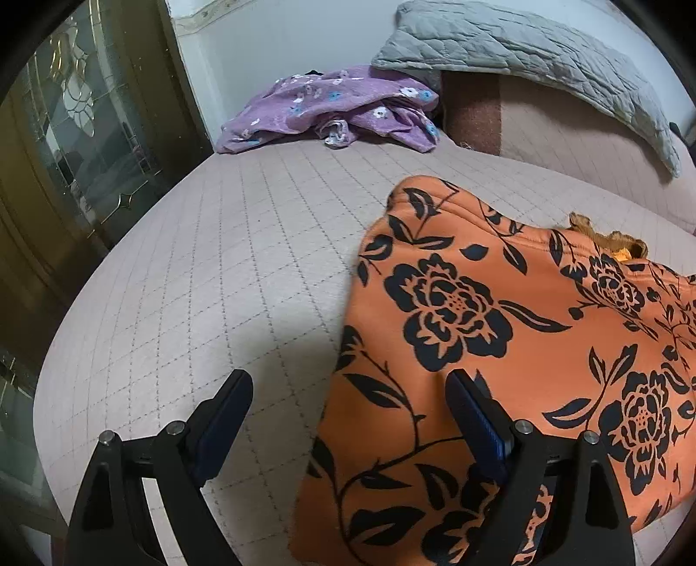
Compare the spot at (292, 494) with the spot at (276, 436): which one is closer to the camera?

spot at (292, 494)

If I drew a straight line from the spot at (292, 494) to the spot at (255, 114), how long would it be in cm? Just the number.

58.9

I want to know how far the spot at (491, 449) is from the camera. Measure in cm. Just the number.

6.5

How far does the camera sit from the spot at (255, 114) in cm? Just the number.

42.2

